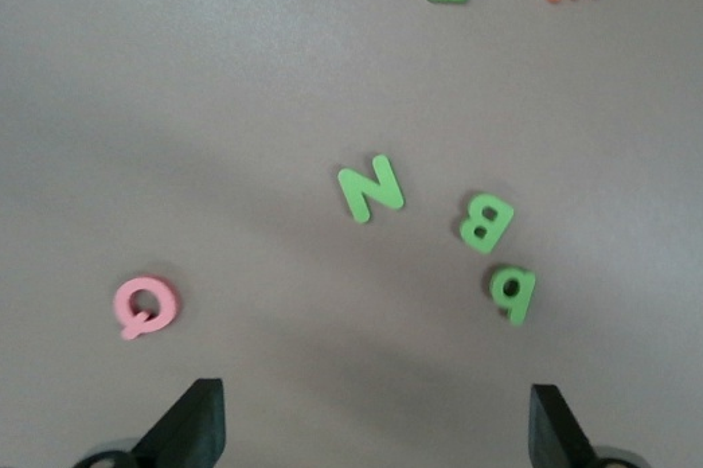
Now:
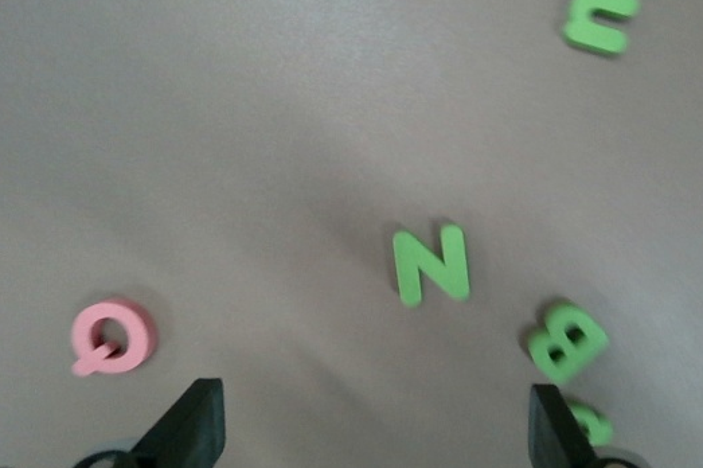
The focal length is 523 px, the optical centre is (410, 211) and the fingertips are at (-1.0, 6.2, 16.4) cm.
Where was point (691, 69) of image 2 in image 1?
out of view
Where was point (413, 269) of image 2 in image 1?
[358, 195]
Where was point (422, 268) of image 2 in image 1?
[364, 192]
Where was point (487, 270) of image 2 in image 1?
[413, 182]
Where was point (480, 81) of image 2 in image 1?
[372, 43]
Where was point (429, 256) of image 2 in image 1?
[367, 182]
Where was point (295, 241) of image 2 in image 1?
[266, 196]
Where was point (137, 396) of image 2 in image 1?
[175, 349]
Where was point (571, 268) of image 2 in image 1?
[475, 166]
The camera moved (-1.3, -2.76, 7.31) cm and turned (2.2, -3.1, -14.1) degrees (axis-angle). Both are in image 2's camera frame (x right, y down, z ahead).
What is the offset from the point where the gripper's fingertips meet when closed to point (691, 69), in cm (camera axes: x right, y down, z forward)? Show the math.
Same point in image 1: out of view, so can't triangulate
Estimated depth ≈ 21.6 cm
Right of the camera ≈ 11.8 cm
Down from the camera ≈ -5.9 cm
From the fingertips = (right, down, depth) - fingertips = (11.8, -5.9, 21.6) - (-1.0, 6.2, 16.4) = (12.8, -12.1, 5.2) cm
If I closed now, would that point be between the fingertips? no
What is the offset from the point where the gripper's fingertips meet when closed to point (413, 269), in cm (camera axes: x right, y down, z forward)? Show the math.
Same point in image 1: (358, 195)
Lens distortion: small
Corrected for the turn = (358, 195) rotated by (-2.2, 3.1, 14.1) degrees = (389, 206)
Shift in y = 206 - 269 = -63 px
Pixels from centre = 206 - 211 = -5 px
Depth = (focal length × move down - pixels from centre × move ahead) / shift = (523 × (-2.76) - (-5) × 7.31) / (-63) = (-1443.48 - (-36.55)) / (-63) = -1406.93 / (-63) = 22.3 cm
Right of the camera = (x - centre x) × depth / focal length = (413 - 410) × 22.3 / 523 = 0.1 cm
Down from the camera = (y - centre y) × depth / focal length = (269 - 211) × 22.3 / 523 = 2.5 cm
From the fingertips = (right, down, depth) - fingertips = (0.1, 2.5, 22.3) - (-1.0, 6.2, 16.4) = (1.1, -3.7, 5.9) cm
If I closed now, would that point be between the fingertips? no
